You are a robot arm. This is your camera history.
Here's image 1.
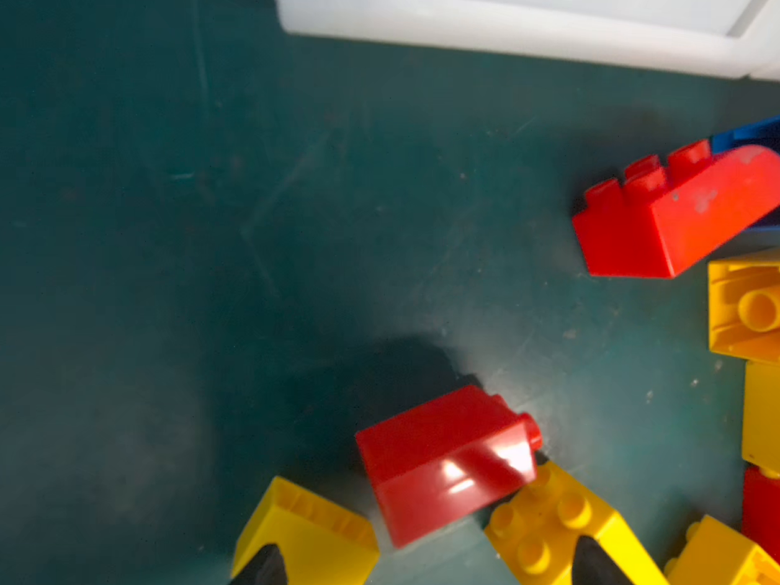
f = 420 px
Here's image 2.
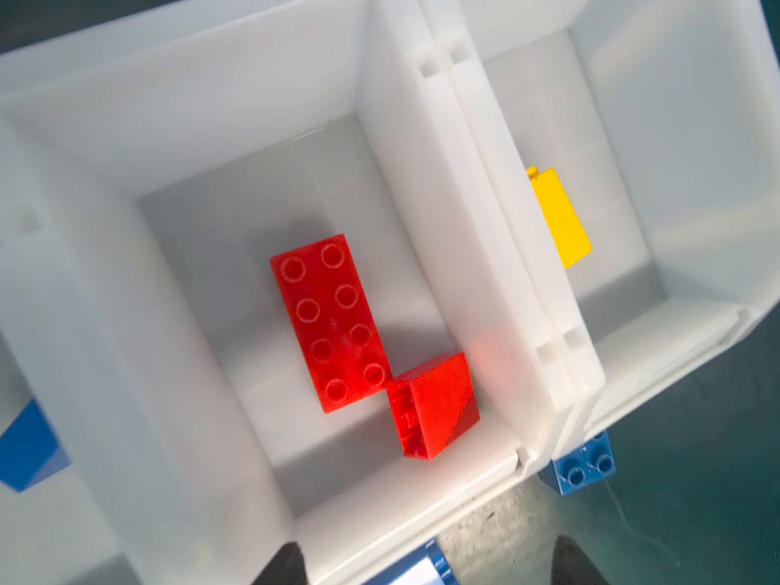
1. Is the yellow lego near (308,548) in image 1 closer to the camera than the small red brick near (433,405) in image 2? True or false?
True.
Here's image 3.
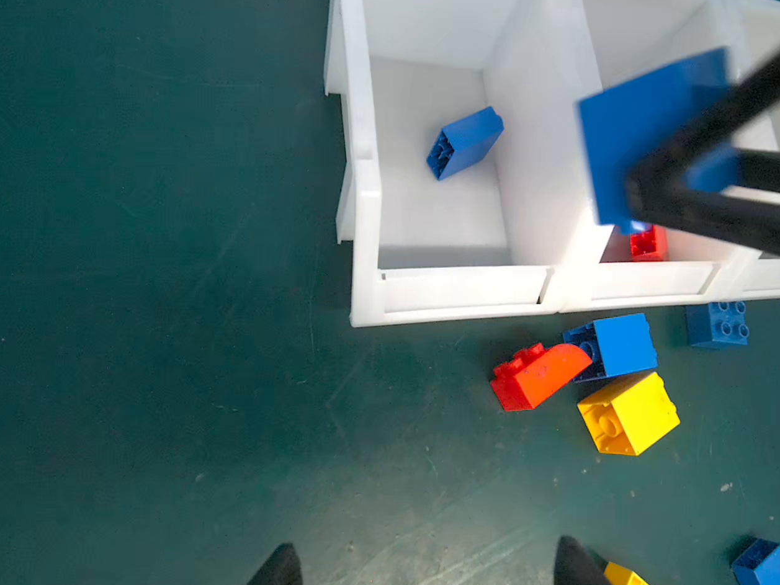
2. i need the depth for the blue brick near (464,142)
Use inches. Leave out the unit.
9.2
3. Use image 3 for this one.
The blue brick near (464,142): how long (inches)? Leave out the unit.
1.9
